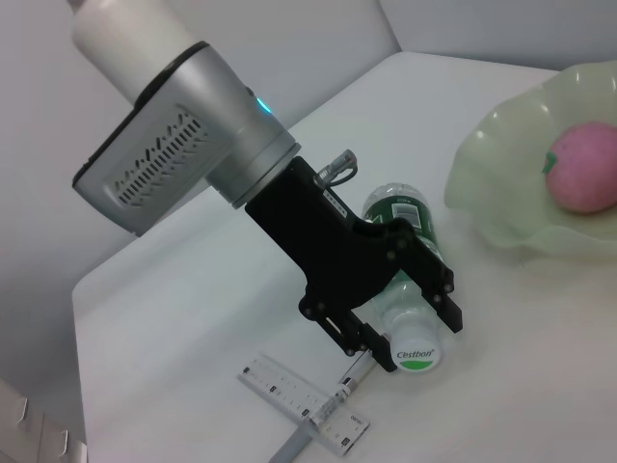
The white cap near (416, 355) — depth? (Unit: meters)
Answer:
0.376
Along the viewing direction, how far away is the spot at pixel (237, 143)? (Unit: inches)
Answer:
12.0
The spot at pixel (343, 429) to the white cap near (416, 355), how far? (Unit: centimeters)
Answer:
7.2
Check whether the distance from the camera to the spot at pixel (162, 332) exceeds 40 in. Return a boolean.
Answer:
False
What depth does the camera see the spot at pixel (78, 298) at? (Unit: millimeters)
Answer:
772
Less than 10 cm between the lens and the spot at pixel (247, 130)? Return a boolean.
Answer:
False
